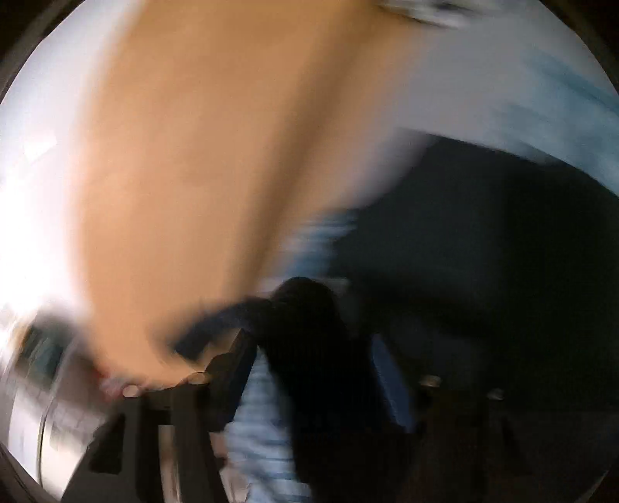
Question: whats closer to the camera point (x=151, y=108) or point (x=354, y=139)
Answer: Point (x=151, y=108)

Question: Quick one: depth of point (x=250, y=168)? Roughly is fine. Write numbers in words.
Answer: Three hundred fifteen millimetres

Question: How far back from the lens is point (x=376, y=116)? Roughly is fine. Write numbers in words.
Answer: Three hundred fourteen millimetres

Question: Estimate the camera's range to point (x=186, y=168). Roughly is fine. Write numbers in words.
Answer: Two hundred ninety-three millimetres

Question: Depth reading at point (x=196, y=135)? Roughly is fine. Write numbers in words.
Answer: Two hundred seventy-one millimetres

